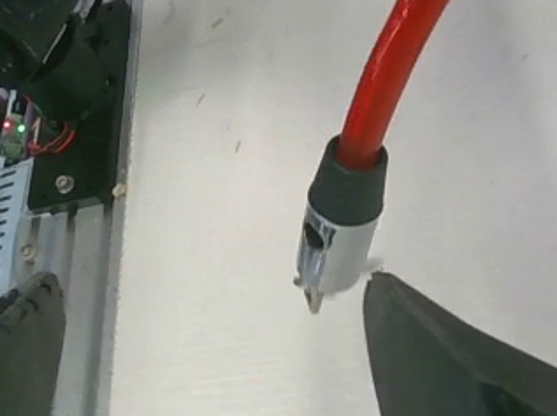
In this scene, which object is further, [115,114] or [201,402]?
[115,114]

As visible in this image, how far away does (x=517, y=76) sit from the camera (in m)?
0.427

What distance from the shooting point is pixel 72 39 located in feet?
1.556

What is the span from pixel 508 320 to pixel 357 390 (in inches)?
3.35

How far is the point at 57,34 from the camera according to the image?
442 millimetres

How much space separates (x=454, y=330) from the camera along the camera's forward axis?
11.0cm

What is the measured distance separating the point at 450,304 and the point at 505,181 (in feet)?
0.260

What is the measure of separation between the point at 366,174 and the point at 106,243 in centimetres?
30.1

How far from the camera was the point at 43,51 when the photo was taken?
0.430 m

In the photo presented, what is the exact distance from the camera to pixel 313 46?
489 mm

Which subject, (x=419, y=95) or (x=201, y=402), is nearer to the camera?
(x=201, y=402)

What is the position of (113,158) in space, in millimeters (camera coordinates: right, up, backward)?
(-121, 36, -490)

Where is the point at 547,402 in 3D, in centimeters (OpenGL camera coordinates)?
(3.1, -2.3, -8.2)

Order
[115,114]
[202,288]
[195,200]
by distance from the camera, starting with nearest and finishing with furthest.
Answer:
[202,288] → [195,200] → [115,114]

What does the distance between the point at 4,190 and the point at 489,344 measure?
485 millimetres

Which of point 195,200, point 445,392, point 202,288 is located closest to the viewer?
point 445,392

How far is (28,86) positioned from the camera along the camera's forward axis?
18.62 inches

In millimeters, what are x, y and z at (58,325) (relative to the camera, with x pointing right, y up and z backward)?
(-47, -25, -142)

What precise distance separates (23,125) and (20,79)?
0.104m

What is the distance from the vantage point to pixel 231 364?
0.391 m

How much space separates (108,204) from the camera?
1.571ft

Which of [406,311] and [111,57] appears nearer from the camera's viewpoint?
[406,311]

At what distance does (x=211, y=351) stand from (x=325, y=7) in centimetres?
26.3
